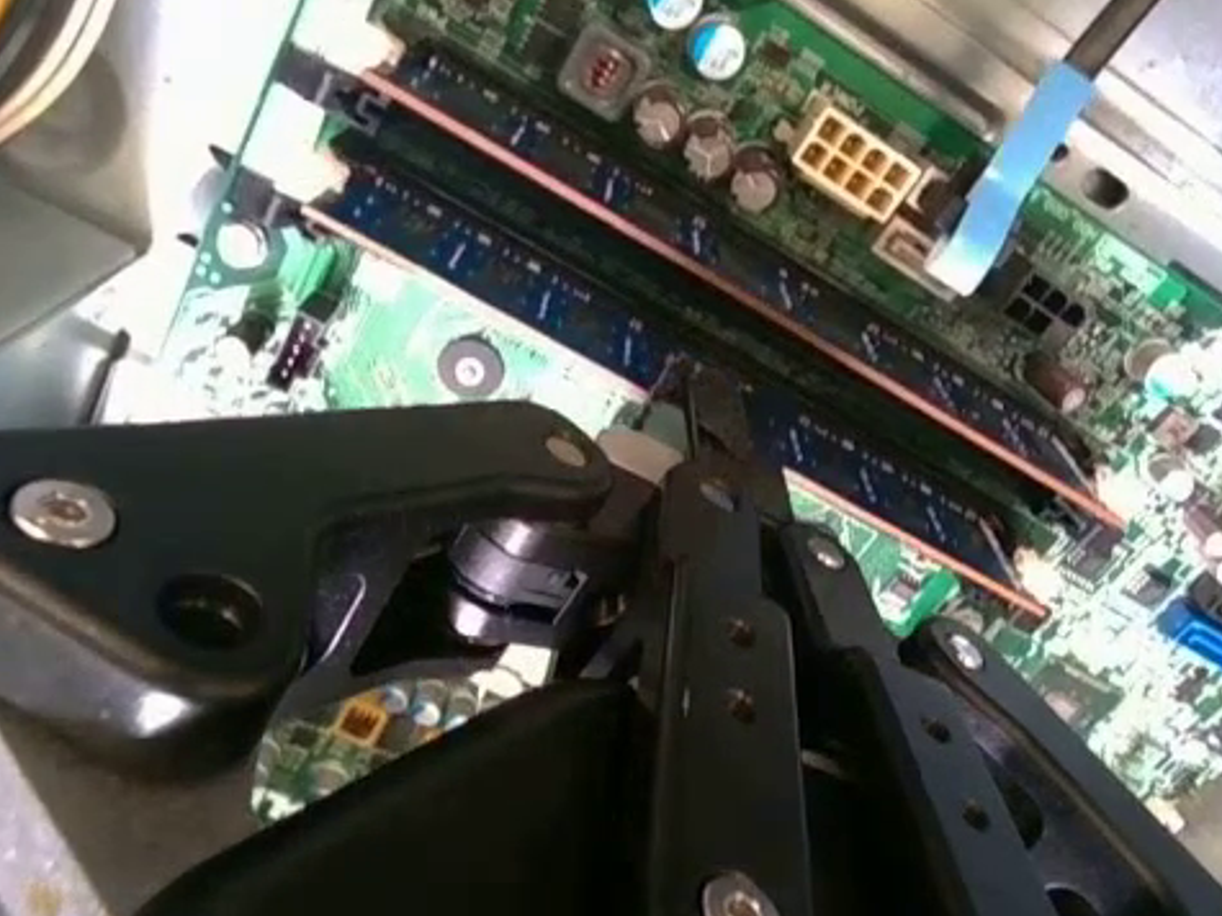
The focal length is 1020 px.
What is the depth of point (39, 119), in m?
0.170
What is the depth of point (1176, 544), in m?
0.206
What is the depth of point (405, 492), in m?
0.090
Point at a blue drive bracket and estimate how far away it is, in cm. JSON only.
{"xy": [963, 258], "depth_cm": 15.4}
